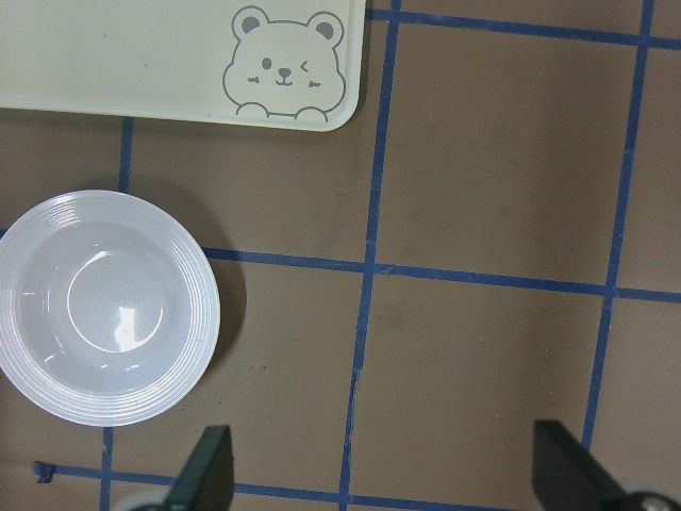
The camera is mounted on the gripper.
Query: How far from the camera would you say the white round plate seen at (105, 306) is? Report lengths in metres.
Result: 0.488
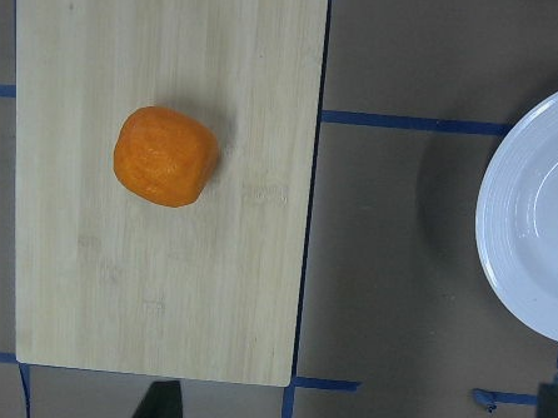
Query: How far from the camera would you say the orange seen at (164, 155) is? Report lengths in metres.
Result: 0.415
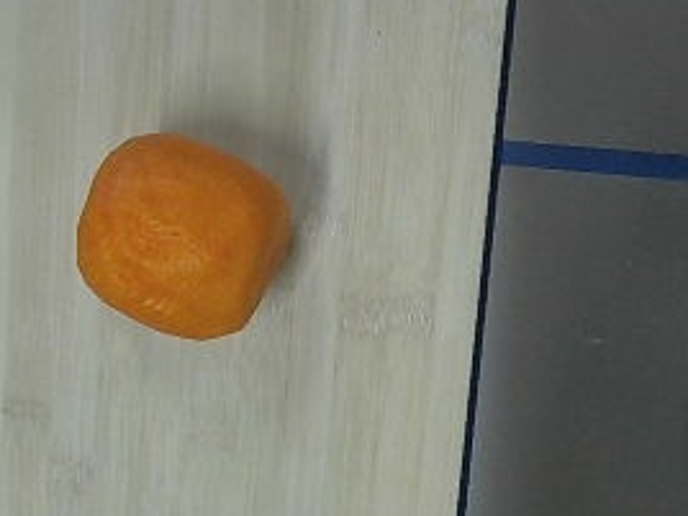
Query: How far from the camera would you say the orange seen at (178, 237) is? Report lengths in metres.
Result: 0.421
